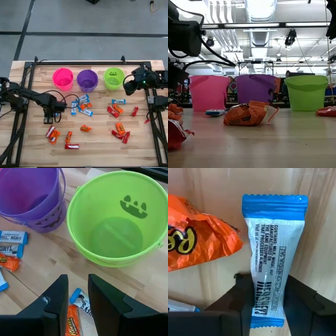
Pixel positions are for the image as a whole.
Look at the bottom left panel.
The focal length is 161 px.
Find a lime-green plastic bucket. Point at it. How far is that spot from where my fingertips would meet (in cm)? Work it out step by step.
Where the fingertips would meet: at (81, 283), depth ≈ 10.9 cm
Lime-green plastic bucket: at (121, 217), depth ≈ 33.9 cm
Forward = object depth − fingertip depth = 33.9 − 10.9 = 23.0 cm
Right of the fingertips ≈ 10.7 cm
Down from the fingertips ≈ -10.0 cm
Distance = √(forward² + right² + down²) = √(23.0² + 10.7² + (-10.0)²) = 27.3 cm
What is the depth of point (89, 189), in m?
0.267
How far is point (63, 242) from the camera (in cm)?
37.1
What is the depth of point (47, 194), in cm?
41.0
